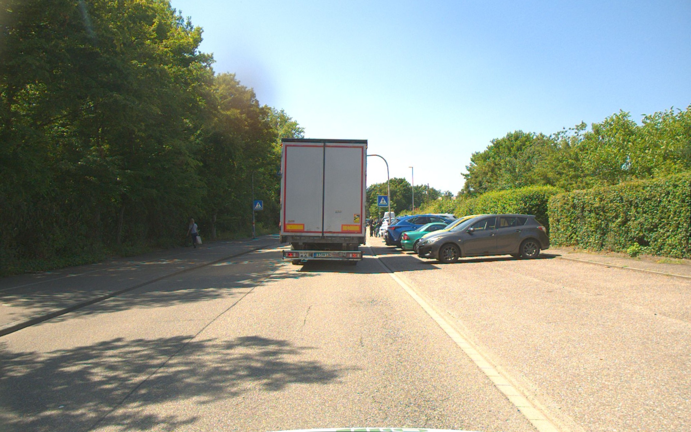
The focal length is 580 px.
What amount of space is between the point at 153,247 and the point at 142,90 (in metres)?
11.0

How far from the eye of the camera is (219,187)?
133 feet

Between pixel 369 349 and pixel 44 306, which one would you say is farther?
pixel 44 306

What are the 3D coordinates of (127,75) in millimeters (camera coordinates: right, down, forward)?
(-6963, -4058, 18110)

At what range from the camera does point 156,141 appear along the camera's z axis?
28.6 meters

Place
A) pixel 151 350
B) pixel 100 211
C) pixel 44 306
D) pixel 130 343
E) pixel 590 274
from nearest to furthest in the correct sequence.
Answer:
pixel 151 350 → pixel 130 343 → pixel 44 306 → pixel 590 274 → pixel 100 211

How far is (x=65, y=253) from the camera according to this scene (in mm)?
22477

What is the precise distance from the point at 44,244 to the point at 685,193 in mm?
19729

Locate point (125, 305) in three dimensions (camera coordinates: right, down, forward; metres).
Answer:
(-4.68, 1.84, 12.04)

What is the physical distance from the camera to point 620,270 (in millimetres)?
14447

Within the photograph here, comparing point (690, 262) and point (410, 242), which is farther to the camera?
point (410, 242)

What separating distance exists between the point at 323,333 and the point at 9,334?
4.88m

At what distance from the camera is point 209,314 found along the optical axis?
10.2m

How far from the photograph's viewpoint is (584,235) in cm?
2081

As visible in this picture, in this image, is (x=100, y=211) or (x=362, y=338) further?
(x=100, y=211)

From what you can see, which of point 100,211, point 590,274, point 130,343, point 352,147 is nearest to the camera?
point 130,343

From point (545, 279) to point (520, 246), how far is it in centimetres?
555

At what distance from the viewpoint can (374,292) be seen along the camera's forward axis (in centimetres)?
1265

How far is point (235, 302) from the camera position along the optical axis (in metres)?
11.6

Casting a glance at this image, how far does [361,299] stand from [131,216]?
21.1 meters

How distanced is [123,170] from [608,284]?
2265 cm

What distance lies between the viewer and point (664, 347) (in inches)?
254

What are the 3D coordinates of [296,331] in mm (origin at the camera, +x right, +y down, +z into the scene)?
(-773, 1613, 8280)
